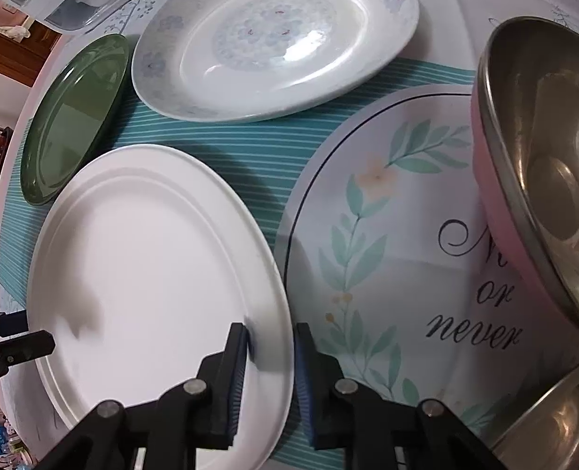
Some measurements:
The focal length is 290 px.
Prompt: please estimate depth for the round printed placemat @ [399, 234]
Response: 120 millimeters.

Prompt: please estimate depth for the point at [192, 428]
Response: 58 millimeters.

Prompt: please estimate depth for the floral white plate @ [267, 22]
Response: 155 millimeters.

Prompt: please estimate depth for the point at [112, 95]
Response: 180 millimeters.

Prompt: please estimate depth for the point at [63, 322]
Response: 158 millimeters.

